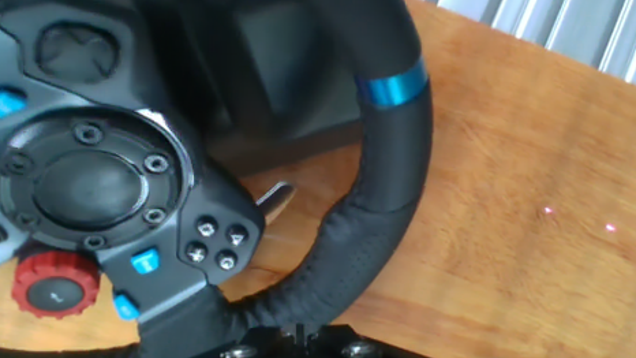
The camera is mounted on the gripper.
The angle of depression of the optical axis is 86°.
